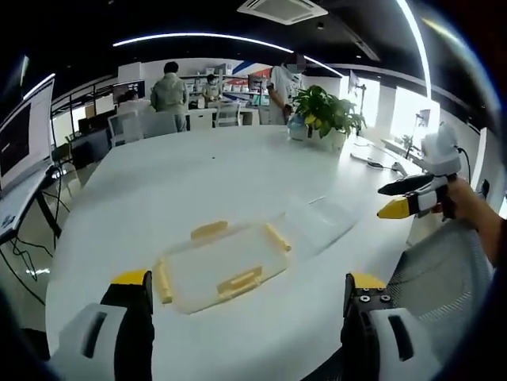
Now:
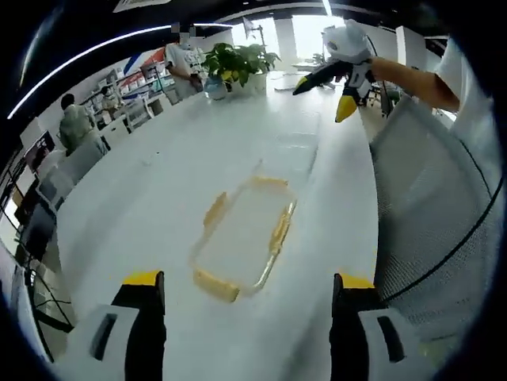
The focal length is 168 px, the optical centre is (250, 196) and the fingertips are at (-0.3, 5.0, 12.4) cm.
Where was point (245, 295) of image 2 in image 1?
[176, 309]
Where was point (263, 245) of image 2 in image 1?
[214, 283]
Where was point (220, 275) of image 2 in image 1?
[172, 281]
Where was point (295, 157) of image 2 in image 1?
[316, 228]
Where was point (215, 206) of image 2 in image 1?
[212, 227]
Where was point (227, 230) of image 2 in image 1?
[206, 252]
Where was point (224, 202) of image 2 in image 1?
[223, 229]
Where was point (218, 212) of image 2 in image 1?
[212, 234]
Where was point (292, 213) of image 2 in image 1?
[270, 278]
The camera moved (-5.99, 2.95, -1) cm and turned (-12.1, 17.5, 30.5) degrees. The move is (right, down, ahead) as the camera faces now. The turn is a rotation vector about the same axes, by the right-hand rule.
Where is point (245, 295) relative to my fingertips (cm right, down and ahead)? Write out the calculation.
Same point in image 1: (176, 309)
Lens distortion: large, but it mostly cancels out here
Without the rotation = (176, 309) rotated by (12.1, -17.5, -30.5) degrees = (186, 308)
Parallax in x = 186 − 245 = -59 px
Pixels from centre = 186 − 250 = -64 px
Depth = (focal length × move right − pixels from centre × move ahead) ÷ parallax = (168 × (-5.99) − (-64) × (-1)) ÷ (-59) = (-1006.32 − 64) ÷ (-59) = -1070.32 ÷ (-59) = 18.1 cm
Right of the camera ≈ -0.6 cm
Down from the camera ≈ 12.2 cm
From the fingertips = (right, down, depth) − fingertips = (-0.6, 12.2, 18.1) − (-0.3, 5.0, 12.4) = (-0.3, 7.2, 5.7) cm
Would the fingertips close on that exact spot? no
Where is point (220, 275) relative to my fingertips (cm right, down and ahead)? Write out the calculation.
Same point in image 1: (172, 281)
Lens distortion: large, but it mostly cancels out here
Without the rotation = (172, 281) rotated by (12.1, -17.5, -30.5) degrees = (166, 292)
Parallax in x = 166 − 220 = -54 px
Pixels from centre = 166 − 250 = -84 px
Depth = (focal length × move right − pixels from centre × move ahead) ÷ parallax = (168 × (-5.99) − (-84) × (-1)) ÷ (-54) = (-1006.32 − 84) ÷ (-54) = -1090.32 ÷ (-54) = 20.2 cm
Right of the camera ≈ -4.0 cm
Down from the camera ≈ 10.5 cm
From the fingertips = (right, down, depth) − fingertips = (-4.0, 10.5, 20.2) − (-0.3, 5.0, 12.4) = (-3.7, 5.5, 7.8) cm
Would the fingertips close on that exact spot? no
